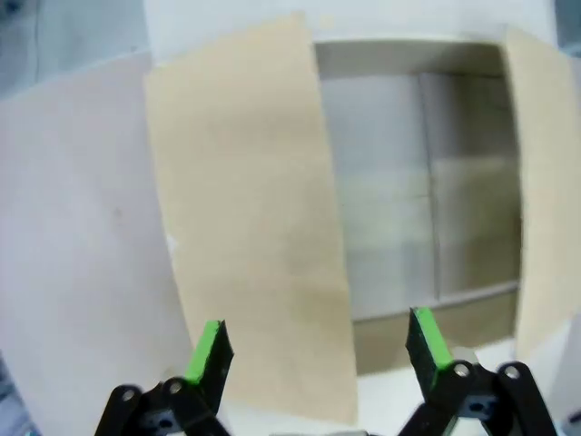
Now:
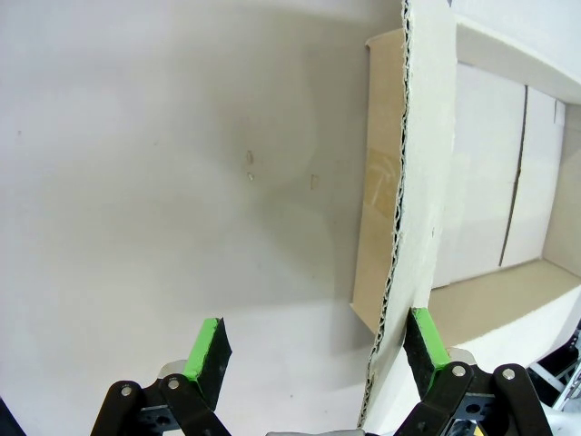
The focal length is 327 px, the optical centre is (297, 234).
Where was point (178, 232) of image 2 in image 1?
[85, 266]
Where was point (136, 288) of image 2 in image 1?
[70, 305]
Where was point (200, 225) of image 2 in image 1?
[96, 262]
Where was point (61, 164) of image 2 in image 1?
[25, 223]
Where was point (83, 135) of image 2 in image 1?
[33, 205]
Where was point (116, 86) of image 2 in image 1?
[44, 173]
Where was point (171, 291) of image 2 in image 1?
[89, 309]
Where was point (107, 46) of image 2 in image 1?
[37, 149]
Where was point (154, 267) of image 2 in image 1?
[77, 291]
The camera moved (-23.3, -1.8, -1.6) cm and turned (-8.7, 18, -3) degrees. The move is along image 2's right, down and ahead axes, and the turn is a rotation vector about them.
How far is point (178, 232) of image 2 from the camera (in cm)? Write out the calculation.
Match in image 1: (85, 266)
Lens distortion: too large to triangulate
Depth ≈ 24.5 cm
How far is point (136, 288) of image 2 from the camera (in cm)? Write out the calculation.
Match in image 1: (70, 305)
Lens distortion: too large to triangulate
Depth ≈ 24.8 cm
